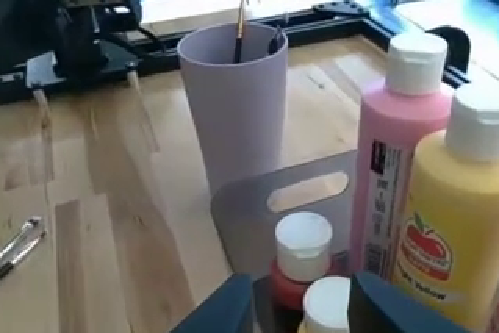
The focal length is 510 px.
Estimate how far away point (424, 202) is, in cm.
21.4
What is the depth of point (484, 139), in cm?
19.5
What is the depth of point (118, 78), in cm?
60.3
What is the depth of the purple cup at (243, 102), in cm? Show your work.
True size ≈ 6.9 cm
Opposite edges: (191, 115), (285, 93)
Apparent size = √((285 − 191)² + (115 − 93)²) = 97 px
Depth = focal length × true size ÷ apparent size = 510 × 6.9 ÷ 97 = 36.3 cm
